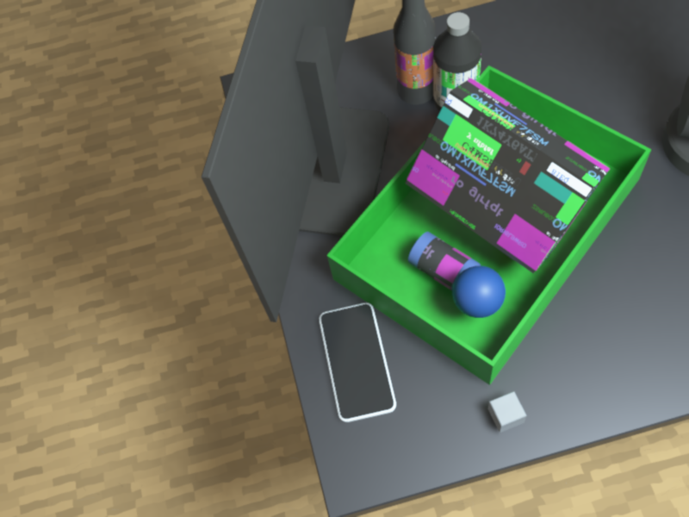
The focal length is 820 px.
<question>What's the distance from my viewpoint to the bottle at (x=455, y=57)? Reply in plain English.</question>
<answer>The bottle at (x=455, y=57) sits about 1.14 metres away.</answer>
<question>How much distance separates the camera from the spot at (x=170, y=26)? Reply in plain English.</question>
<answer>Its depth is about 2.28 metres.</answer>
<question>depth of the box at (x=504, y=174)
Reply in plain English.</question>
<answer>It's about 1.00 metres away.</answer>
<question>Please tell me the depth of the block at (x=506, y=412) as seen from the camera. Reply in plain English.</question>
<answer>I'd estimate 1.01 metres.</answer>
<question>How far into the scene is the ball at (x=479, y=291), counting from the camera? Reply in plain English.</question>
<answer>About 1.01 metres.</answer>
